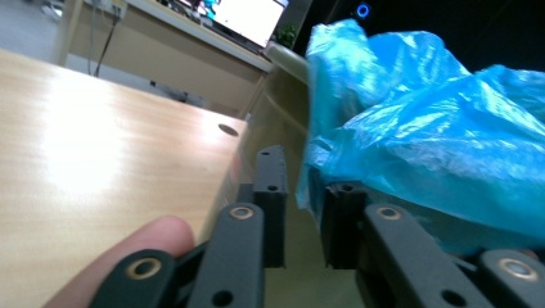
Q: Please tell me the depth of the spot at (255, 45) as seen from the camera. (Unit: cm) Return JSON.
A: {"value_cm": 216.3}
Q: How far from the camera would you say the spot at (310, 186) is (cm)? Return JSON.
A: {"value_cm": 9.8}
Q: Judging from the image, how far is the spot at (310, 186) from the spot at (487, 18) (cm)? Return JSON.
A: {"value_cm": 145.5}
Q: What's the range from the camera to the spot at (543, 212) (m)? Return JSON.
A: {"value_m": 0.081}
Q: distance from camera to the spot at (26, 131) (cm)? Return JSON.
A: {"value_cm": 29.1}
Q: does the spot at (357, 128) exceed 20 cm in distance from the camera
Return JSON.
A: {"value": false}
